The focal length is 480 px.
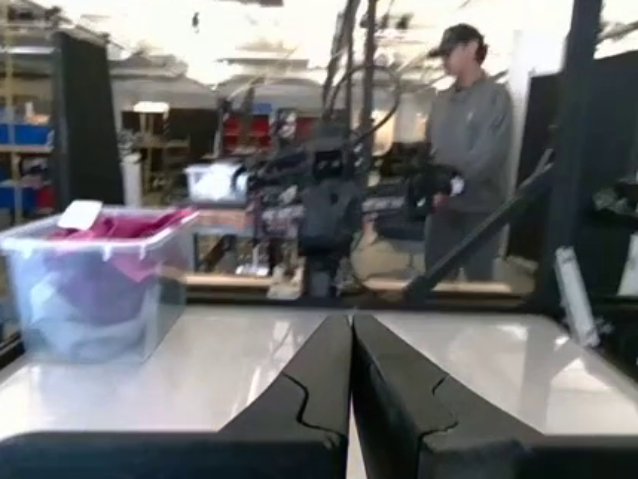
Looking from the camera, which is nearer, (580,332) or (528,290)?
(580,332)

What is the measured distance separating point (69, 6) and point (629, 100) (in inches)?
186.91

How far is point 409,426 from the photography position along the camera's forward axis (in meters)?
0.064

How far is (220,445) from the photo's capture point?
0.033 m

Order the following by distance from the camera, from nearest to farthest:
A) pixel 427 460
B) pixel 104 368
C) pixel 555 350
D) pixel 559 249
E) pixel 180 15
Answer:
pixel 427 460
pixel 104 368
pixel 555 350
pixel 559 249
pixel 180 15

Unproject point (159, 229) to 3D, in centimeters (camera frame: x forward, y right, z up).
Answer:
(61.9, -20.6, 1.2)

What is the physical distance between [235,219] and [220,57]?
11.339 feet

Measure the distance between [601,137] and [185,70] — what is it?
367.9 cm

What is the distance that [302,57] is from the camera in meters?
4.811

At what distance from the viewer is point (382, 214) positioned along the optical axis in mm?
622

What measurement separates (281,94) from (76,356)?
4386 mm

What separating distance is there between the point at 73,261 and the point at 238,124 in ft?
11.743

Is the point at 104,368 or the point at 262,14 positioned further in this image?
the point at 262,14

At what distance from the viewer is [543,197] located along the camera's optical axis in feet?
2.456

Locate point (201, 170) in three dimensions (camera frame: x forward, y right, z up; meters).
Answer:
(2.151, -0.526, 0.308)

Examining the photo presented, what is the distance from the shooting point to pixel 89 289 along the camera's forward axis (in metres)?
0.533

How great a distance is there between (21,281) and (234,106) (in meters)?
3.660

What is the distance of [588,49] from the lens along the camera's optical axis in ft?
2.253

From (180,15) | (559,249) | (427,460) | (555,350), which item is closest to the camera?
(427,460)

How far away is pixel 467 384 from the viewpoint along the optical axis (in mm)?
538

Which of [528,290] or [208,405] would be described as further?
[528,290]

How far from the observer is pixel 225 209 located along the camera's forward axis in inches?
75.81

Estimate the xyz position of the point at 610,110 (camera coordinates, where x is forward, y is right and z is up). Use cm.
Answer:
(301.9, 180.4, 79.6)
